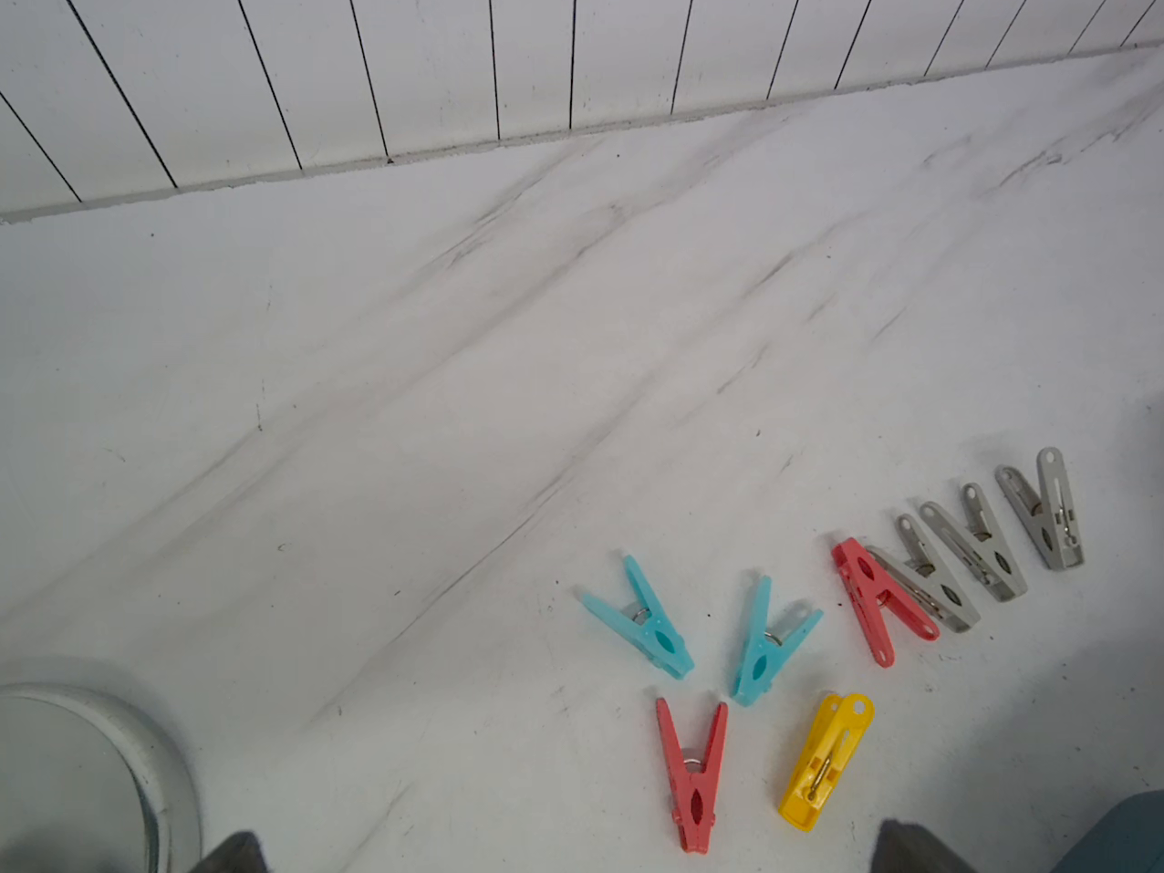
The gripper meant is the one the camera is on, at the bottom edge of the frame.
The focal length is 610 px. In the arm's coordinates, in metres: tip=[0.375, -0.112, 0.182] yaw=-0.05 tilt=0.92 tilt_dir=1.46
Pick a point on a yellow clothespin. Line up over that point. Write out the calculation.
Yellow clothespin: pixel (845, 713)
Where the gripper would land: (531, 831)
Error right in the image ~ 0.124 m
Error up in the image ~ 0.038 m
Image right, in the arm's axes = (cos(yaw), sin(yaw)) = (cos(-0.05), sin(-0.05)) = (0.999, -0.050)
Image up, in the arm's axes = (-sin(yaw), cos(yaw)) = (0.050, 0.999)
Move = error right * image right + error up * image up = 0.124 * (0.999, -0.050) + 0.038 * (0.050, 0.999) = (0.126, 0.032) m
New position = tip + move = (0.375, -0.112) + (0.126, 0.032) = (0.501, -0.080) m
Distance to move = sqrt(0.126**2 + 0.032**2) = 0.130 m
Lined up already (within 0.02 m)? 0.130 >= 0.02, so no
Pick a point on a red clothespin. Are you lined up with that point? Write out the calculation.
Red clothespin: pixel (692, 782)
Where the gripper would land: (531, 831)
Error right in the image ~ 0.064 m
Error up in the image ~ 0.016 m
Image right, in the arm's axes = (cos(yaw), sin(yaw)) = (cos(-0.05), sin(-0.05)) = (0.999, -0.050)
Image up, in the arm's axes = (-sin(yaw), cos(yaw)) = (0.050, 0.999)
Move = error right * image right + error up * image up = 0.064 * (0.999, -0.050) + 0.016 * (0.050, 0.999) = (0.065, 0.013) m
New position = tip + move = (0.375, -0.112) + (0.065, 0.013) = (0.440, -0.099) m
Distance to move = sqrt(0.065**2 + 0.013**2) = 0.066 m
Lined up (within 0.02 m)? 0.066 >= 0.02, so no
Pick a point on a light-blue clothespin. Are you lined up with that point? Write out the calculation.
Light-blue clothespin: pixel (650, 629)
Where the gripper would land: (531, 831)
Error right in the image ~ 0.051 m
Error up in the image ~ 0.074 m
Image right, in the arm's axes = (cos(yaw), sin(yaw)) = (cos(-0.05), sin(-0.05)) = (0.999, -0.050)
Image up, in the arm's axes = (-sin(yaw), cos(yaw)) = (0.050, 0.999)
Move = error right * image right + error up * image up = 0.051 * (0.999, -0.050) + 0.074 * (0.050, 0.999) = (0.055, 0.071) m
New position = tip + move = (0.375, -0.112) + (0.055, 0.071) = (0.430, -0.041) m
Distance to move = sqrt(0.055**2 + 0.071**2) = 0.090 m
Lined up (within 0.02 m)? 0.090 >= 0.02, so no
